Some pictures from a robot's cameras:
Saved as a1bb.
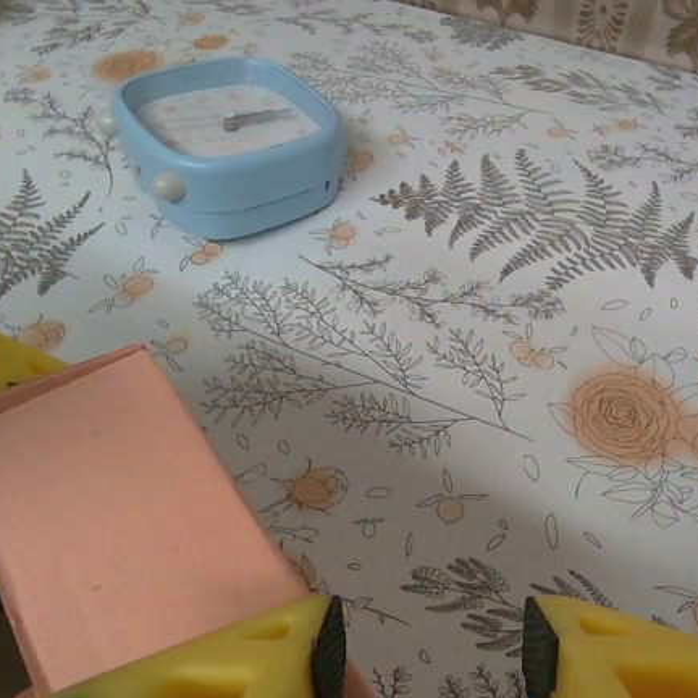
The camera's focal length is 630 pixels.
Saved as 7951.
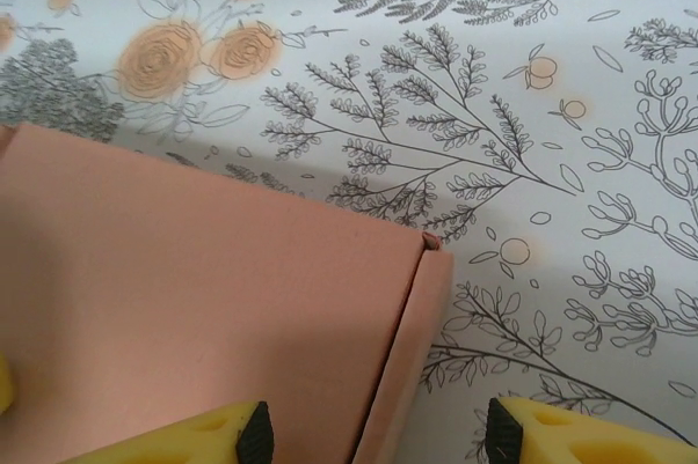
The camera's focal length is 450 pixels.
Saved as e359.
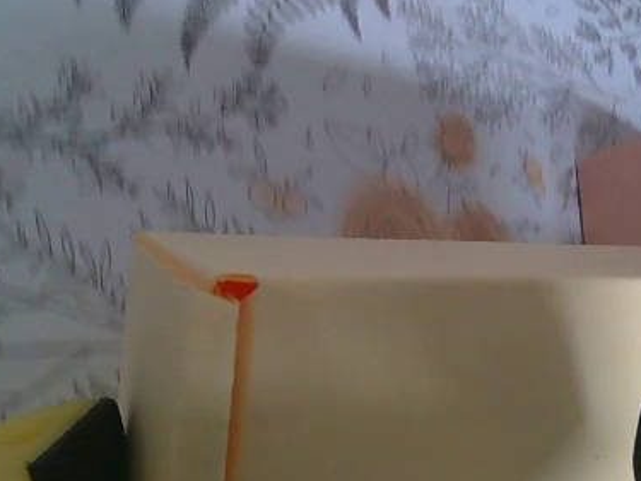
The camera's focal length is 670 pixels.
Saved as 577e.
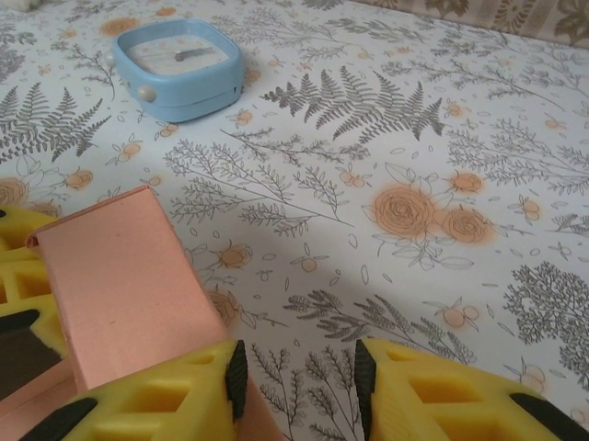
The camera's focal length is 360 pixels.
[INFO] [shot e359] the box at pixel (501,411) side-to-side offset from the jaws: Right: 0.016 meters
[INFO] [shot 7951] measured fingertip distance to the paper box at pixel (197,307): 0.056 meters
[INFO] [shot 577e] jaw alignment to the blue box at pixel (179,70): Left: 0.094 meters; up: 0.060 meters
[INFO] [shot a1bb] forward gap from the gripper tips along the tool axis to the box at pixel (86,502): 0.020 meters
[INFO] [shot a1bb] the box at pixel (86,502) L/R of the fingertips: Left
